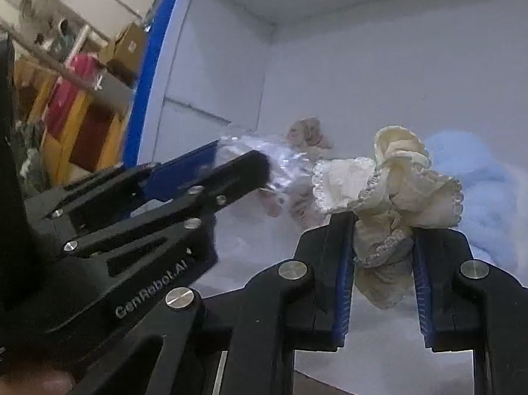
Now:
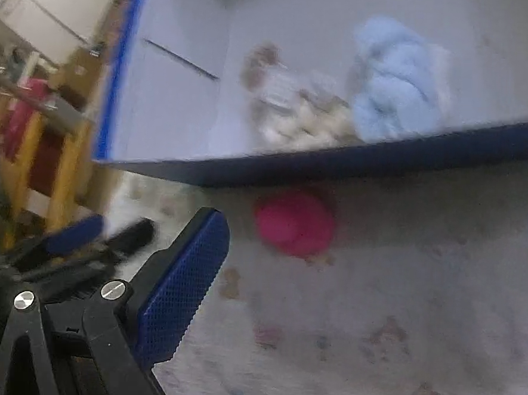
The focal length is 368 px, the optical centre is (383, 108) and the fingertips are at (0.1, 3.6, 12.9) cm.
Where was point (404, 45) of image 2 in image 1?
[483, 183]
